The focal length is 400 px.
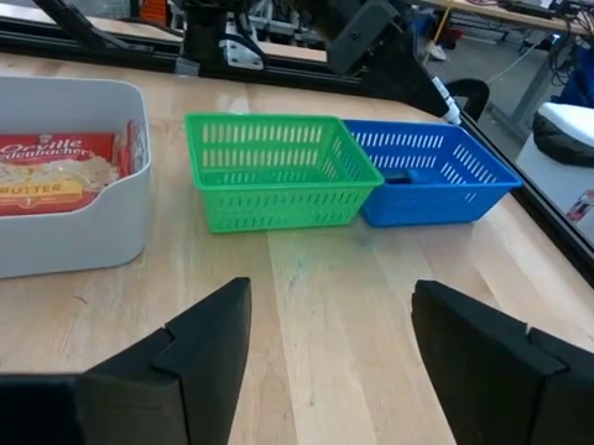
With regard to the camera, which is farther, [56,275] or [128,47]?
[128,47]

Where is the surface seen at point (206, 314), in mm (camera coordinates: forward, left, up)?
(80, 18, -19)

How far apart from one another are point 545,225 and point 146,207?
39.7cm

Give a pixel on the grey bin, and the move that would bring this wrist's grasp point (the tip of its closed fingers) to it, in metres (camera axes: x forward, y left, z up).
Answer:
(42, 240), offset (0.131, 0.165, 0.008)

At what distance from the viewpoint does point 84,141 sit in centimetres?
31.1

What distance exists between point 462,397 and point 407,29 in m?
0.30

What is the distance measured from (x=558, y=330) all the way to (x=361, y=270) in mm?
165

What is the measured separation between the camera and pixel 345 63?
0.28 metres

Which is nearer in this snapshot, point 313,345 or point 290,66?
point 313,345

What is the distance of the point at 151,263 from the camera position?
291 mm

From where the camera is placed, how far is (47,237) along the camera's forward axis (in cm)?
24.1

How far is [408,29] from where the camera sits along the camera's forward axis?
1.011 feet

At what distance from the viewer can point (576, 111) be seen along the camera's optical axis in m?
1.47

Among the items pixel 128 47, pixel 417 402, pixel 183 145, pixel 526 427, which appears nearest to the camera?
pixel 526 427

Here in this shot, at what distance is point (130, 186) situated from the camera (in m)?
0.24

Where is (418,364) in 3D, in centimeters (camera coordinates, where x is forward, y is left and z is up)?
(27.2, -8.3, -9.7)

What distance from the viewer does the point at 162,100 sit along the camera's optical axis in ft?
1.58

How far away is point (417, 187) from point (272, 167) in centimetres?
14.4
